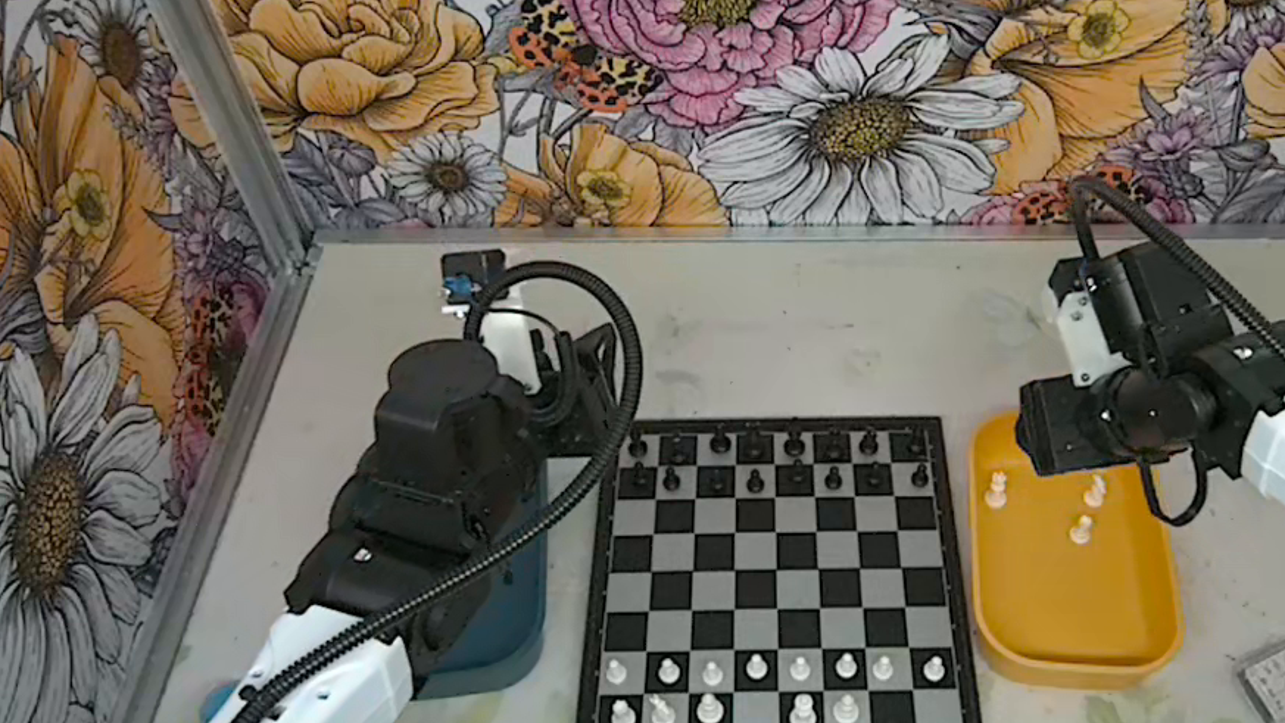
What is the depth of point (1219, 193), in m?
1.252
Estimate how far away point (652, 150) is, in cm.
119.5
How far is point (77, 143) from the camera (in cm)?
90.3
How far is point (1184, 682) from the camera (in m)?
0.911
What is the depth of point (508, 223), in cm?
127.9
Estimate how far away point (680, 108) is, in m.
1.143
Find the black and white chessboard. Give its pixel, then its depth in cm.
(807, 597), 93.6 cm
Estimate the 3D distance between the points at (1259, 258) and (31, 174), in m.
1.167
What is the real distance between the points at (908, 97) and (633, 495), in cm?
48.7
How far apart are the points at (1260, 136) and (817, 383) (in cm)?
54.9
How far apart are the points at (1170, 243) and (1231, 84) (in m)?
0.635
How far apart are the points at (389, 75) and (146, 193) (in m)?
0.250
